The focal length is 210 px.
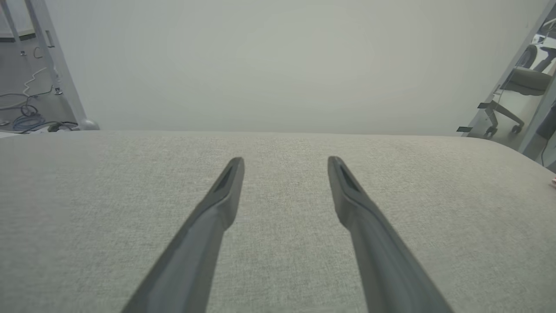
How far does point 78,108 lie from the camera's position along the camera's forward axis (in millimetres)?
525

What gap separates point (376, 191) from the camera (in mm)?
264

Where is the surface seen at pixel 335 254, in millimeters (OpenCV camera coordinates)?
(52, 95, 188)

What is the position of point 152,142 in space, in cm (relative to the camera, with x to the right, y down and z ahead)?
(-18.2, -1.0, 30.5)

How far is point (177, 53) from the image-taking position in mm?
472

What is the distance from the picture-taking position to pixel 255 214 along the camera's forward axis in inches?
8.41

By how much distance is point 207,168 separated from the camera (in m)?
0.263

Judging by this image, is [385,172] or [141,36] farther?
[141,36]

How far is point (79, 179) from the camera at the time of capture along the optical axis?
0.227 meters

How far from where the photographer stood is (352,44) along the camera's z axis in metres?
0.504

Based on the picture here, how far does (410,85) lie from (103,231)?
0.719 meters

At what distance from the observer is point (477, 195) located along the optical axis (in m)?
0.286

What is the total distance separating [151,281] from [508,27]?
875 millimetres

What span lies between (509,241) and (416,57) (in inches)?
18.96

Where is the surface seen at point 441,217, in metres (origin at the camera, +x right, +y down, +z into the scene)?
(0.192, 0.080, 0.241)

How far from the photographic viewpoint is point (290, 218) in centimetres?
21.4

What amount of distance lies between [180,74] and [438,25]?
0.639 m

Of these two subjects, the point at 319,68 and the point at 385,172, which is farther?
the point at 319,68

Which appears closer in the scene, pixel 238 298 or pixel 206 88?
pixel 238 298

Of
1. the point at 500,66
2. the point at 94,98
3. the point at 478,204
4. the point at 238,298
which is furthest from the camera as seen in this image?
the point at 500,66

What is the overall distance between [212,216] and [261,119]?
53.9cm

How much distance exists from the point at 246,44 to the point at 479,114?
2.615 feet

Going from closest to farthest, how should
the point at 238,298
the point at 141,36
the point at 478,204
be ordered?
the point at 238,298, the point at 478,204, the point at 141,36
